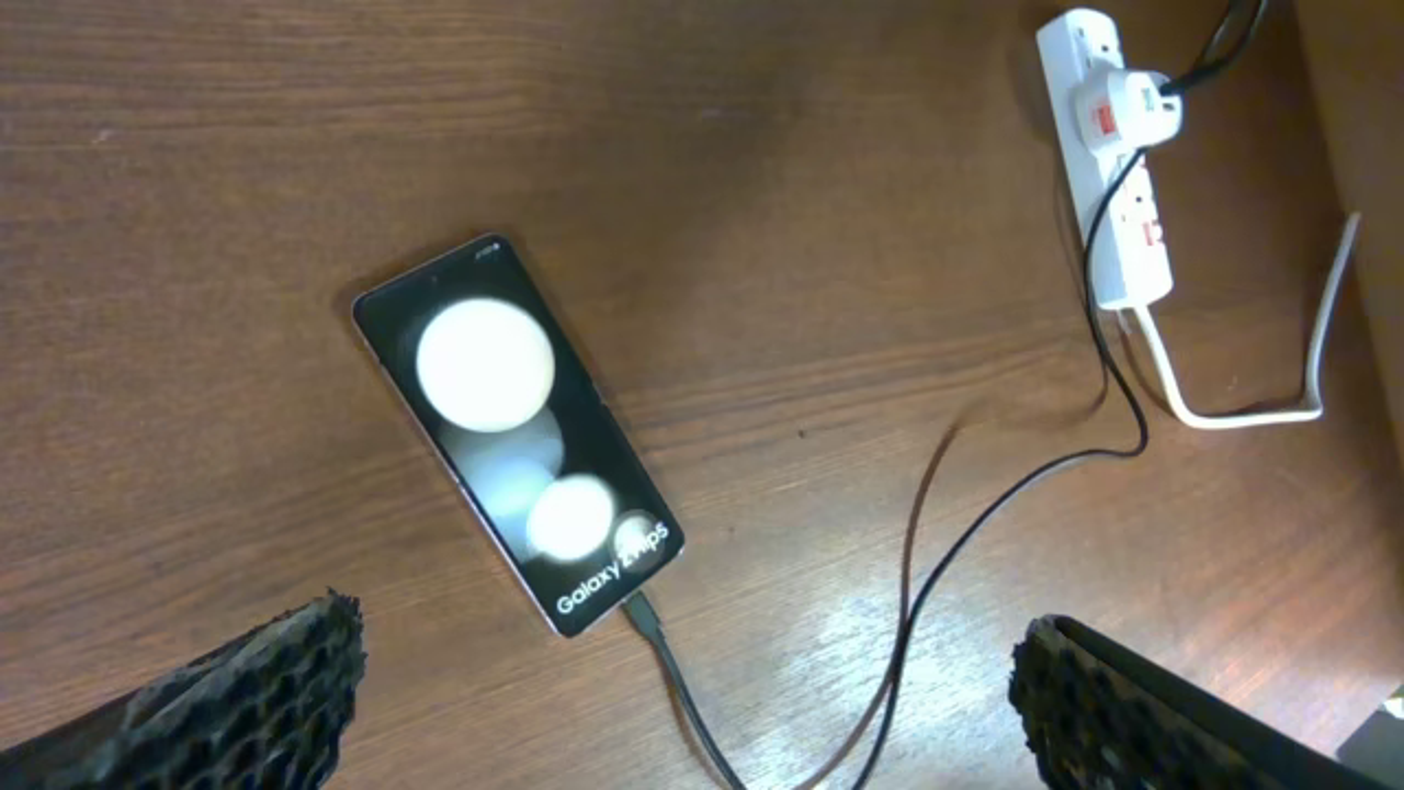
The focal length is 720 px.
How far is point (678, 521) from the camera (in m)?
0.338
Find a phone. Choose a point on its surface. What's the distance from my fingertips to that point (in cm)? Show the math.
Where the fingertips would meet: pixel (696, 648), depth ≈ 9.5 cm
Phone: pixel (455, 321), depth ≈ 29.3 cm
Forward = object depth - fingertip depth = 29.3 - 9.5 = 19.8 cm
Right of the fingertips ≈ -10.1 cm
Down from the fingertips ≈ -6.4 cm
Straight-line distance = √(forward² + right² + down²) = √(19.8² + (-10.1)² + (-6.4)²) = 23.1 cm
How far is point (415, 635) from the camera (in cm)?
28.1
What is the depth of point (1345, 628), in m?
0.618
